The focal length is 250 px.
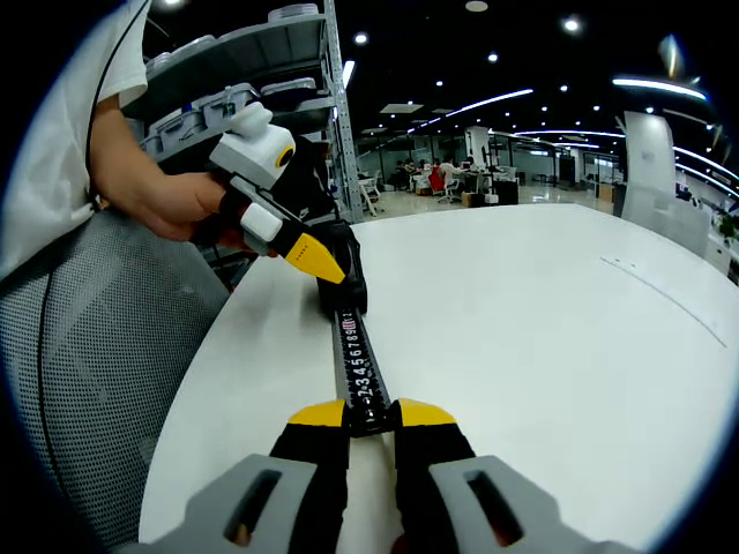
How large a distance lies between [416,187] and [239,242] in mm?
5880

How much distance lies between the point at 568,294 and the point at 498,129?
695.5 centimetres

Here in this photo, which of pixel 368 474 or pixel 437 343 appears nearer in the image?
pixel 368 474

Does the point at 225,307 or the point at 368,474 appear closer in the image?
the point at 368,474

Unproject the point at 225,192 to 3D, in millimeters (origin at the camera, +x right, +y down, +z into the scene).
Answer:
(-131, -83, 177)

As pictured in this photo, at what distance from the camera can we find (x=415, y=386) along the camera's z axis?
0.150 m

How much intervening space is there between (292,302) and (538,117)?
7.334 m

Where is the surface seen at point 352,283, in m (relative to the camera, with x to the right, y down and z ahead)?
(-0.018, -0.002, 0.217)

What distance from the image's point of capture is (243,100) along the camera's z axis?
2.557 feet

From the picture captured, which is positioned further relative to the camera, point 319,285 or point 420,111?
point 420,111

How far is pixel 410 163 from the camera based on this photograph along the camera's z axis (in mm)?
5673

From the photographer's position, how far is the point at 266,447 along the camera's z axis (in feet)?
0.373

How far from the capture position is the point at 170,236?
7.31 inches

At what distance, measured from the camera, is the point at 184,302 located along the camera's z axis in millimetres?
234

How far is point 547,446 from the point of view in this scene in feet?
0.283

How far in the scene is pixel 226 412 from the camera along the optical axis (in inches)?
5.39

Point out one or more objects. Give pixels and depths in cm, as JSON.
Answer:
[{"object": "blade", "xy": [355, 369], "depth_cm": 14.1}]

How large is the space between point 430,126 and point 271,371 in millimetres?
6962
